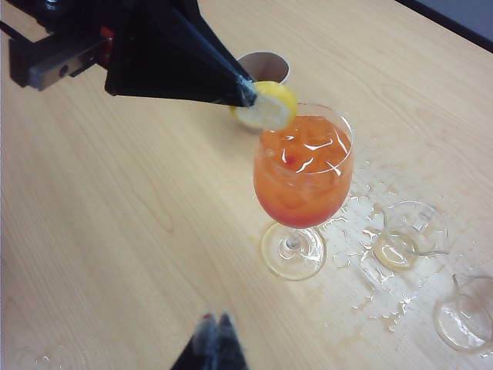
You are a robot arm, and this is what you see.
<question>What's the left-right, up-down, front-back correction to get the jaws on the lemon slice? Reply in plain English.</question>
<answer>I can touch the lemon slice with my fingertips by moving 20 mm to the right, 5 mm up and 150 mm forward.</answer>
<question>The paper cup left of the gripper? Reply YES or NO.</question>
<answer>NO</answer>
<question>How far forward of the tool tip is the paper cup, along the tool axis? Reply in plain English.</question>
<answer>The forward distance from the fingertips along the approach axis to the paper cup is 423 mm.</answer>
